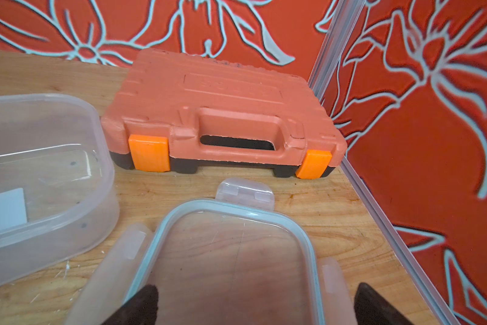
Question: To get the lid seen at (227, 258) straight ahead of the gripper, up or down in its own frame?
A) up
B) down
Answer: B)

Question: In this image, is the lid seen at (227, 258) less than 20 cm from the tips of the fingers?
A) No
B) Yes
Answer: B)

